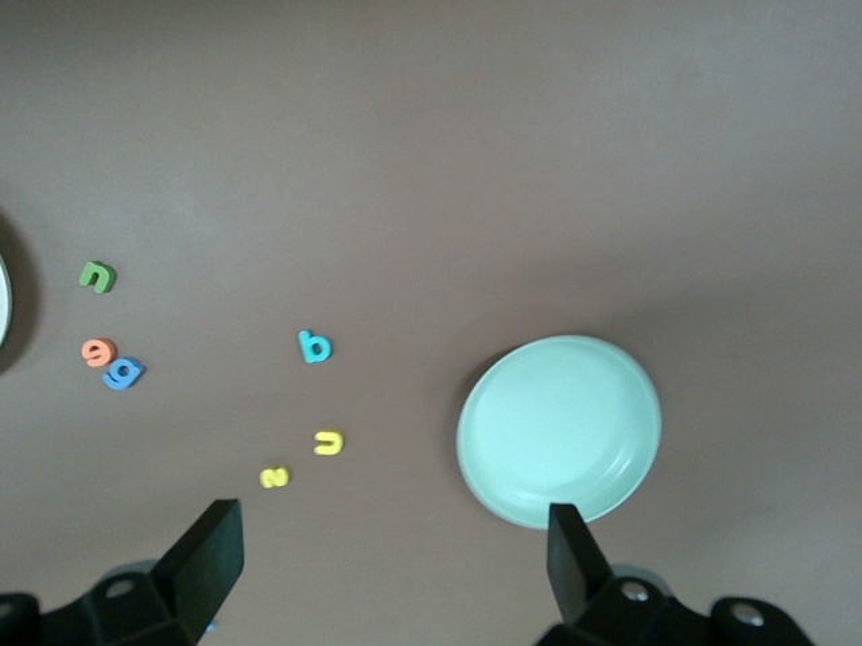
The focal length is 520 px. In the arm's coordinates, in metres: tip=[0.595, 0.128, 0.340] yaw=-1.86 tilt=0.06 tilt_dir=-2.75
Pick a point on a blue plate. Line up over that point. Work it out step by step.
Blue plate: pixel (560, 423)
Going straight down, the gripper lands at: (406, 330)
Gap right in the image: about 0.152 m
Gap up in the image: about -0.099 m
Image right, in the arm's axes = (cos(yaw), sin(yaw)) = (cos(-1.86), sin(-1.86)) = (-0.285, -0.958)
Image up, in the arm's axes = (-sin(yaw), cos(yaw)) = (0.958, -0.285)
Move = gap right * image right + gap up * image up = 0.152 * (-0.285, -0.958) + (-0.099) * (0.958, -0.285) = (-0.138, -0.117) m
Goal = tip + move = (0.595, 0.128) + (-0.138, -0.117) = (0.457, 0.011) m
Length of the move = sqrt((-0.138)^2 + (-0.117)^2) = 0.181 m
Already lined up (within 0.02 m)? 0.181 >= 0.02, so no
